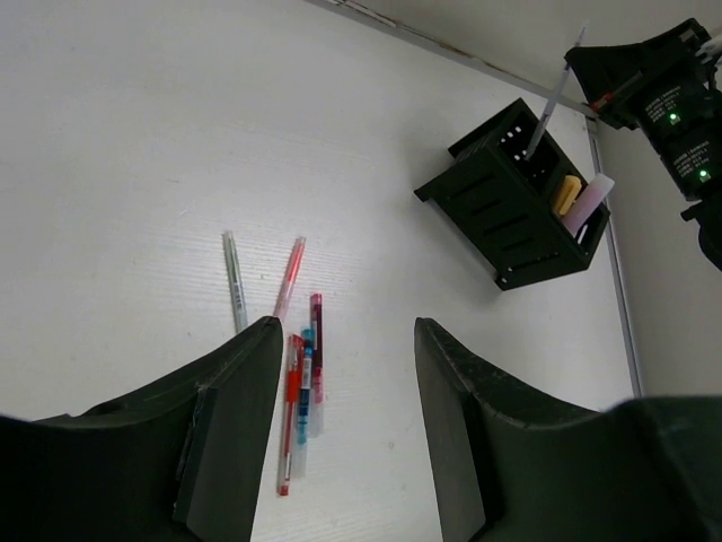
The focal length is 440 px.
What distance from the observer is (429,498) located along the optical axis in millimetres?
481

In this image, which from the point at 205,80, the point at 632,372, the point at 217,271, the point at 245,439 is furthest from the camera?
the point at 632,372

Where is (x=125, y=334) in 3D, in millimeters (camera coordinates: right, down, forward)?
(-202, 49, 371)

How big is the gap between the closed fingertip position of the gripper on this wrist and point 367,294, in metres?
0.35

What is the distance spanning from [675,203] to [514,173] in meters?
0.45

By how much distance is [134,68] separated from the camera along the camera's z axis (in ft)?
1.39

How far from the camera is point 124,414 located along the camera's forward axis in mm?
69

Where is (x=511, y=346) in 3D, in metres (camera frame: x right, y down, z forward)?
(0.198, 0.093, 0.592)

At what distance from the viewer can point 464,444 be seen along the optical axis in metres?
0.08

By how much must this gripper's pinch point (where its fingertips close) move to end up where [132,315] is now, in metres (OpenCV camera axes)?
(-0.193, 0.017, 0.227)

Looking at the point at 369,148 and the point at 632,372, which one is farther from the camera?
the point at 632,372

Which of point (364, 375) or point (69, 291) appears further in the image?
point (364, 375)

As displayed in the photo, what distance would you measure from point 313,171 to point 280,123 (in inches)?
2.48

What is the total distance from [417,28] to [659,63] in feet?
1.20

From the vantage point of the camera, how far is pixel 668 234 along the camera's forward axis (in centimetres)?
74.3

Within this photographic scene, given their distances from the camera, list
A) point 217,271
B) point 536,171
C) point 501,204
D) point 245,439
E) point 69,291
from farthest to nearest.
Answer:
point 536,171, point 501,204, point 217,271, point 69,291, point 245,439

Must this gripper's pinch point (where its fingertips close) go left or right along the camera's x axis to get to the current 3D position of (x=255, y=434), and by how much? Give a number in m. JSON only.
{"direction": "left", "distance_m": 0.022}

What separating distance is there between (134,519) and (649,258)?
88.7 centimetres

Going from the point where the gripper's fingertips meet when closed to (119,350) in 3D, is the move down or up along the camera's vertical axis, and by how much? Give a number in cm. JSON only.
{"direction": "down", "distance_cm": 4.5}

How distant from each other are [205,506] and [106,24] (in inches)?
19.41

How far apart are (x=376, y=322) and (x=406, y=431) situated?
12.5cm

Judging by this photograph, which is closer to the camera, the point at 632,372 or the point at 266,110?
the point at 266,110

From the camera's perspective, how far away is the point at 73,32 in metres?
0.40

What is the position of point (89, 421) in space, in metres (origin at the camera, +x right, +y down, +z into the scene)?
(-0.039, 0.021, 0.062)

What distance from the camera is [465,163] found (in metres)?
0.48

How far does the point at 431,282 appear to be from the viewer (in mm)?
548

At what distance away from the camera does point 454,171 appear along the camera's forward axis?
502 millimetres
